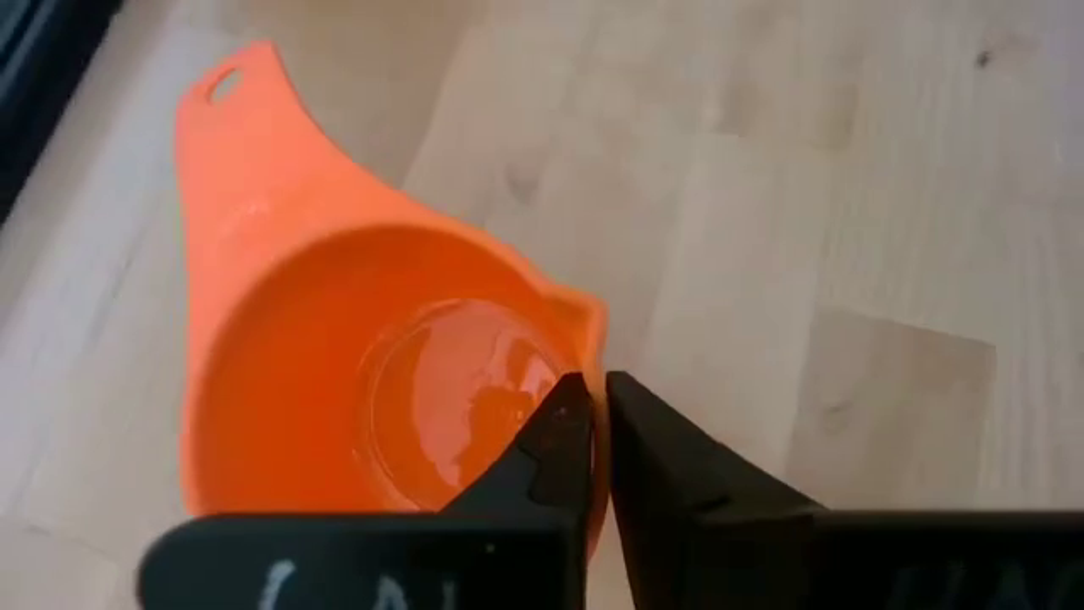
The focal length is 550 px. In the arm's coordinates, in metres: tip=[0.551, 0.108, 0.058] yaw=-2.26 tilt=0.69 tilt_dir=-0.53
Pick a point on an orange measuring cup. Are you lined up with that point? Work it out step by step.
Orange measuring cup: at (354, 354)
Going straight down, the gripper lands at: (606, 434)
Error right in the picture: about -0.055 m
Error up in the picture: about 0.014 m
Picture right, in the arm's axes = (cos(yaw), sin(yaw)) = (cos(-2.26), sin(-2.26)) = (-0.636, -0.772)
Picture up, in the arm's axes = (-sin(yaw), cos(yaw)) = (0.772, -0.636)
Move = error right * picture right + error up * picture up = -0.055 * (-0.636, -0.772) + 0.014 * (0.772, -0.636) = (0.046, 0.034) m
Goal = tip + move = (0.551, 0.108) + (0.046, 0.034) = (0.597, 0.142) m
Distance to move = sqrt(0.046^2 + 0.034^2) = 0.057 m
Lined up (within 0.02 m)? 0.057 >= 0.02, so no
